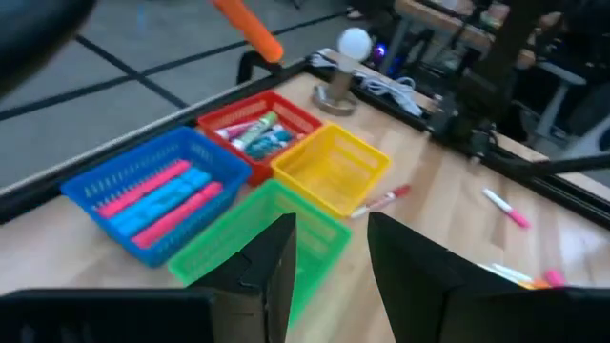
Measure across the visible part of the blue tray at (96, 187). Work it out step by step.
Actual size ≈ 15.3 cm
Edges: (105, 230), (210, 140)
Apparent size = √((210 - 105)² + (230 - 140)²) = 138 px
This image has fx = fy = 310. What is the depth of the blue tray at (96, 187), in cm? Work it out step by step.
Depth = focal length · actual size / apparent size = 310 · 15.3 / 138 = 34.4 cm
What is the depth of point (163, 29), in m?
2.65
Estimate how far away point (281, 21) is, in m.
3.50
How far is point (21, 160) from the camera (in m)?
1.36
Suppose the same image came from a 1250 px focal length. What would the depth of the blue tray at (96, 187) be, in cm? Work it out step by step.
Depth = focal length · actual size / apparent size = 1250 · 15.3 / 138 = 138.6 cm
